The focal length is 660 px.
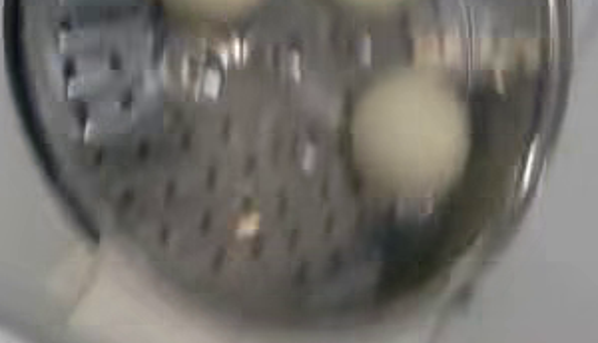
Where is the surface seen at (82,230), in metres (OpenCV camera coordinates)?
(-0.107, 0.029, 0.316)

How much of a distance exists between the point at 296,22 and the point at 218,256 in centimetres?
14.1

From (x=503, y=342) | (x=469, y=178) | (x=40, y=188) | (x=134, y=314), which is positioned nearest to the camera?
(x=134, y=314)

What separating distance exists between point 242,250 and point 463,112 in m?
0.150

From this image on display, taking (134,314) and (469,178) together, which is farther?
(469,178)

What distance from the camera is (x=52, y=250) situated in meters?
0.461

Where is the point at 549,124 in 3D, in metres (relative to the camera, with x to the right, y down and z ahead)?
(0.142, -0.025, 0.399)

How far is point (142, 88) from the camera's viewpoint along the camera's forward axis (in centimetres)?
34.6

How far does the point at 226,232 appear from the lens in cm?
36.7

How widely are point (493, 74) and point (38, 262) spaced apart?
33.1cm

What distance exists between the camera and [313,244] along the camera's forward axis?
0.394 meters

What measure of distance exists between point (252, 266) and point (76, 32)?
0.510 ft

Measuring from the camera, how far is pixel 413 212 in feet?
1.353

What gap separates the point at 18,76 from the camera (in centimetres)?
30.2

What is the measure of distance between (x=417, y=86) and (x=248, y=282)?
0.150m

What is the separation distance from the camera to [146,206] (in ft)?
1.129

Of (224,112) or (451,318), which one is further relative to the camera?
(451,318)

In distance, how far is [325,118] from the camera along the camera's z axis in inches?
15.74

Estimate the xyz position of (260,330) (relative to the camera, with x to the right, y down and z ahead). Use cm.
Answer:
(-1.9, 7.8, 31.6)

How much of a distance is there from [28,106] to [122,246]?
8.0 cm

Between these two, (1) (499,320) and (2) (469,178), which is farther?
(1) (499,320)

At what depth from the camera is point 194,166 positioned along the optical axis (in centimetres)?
35.9

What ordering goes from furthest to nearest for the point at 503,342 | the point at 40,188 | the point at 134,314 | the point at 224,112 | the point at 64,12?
the point at 503,342
the point at 40,188
the point at 224,112
the point at 64,12
the point at 134,314
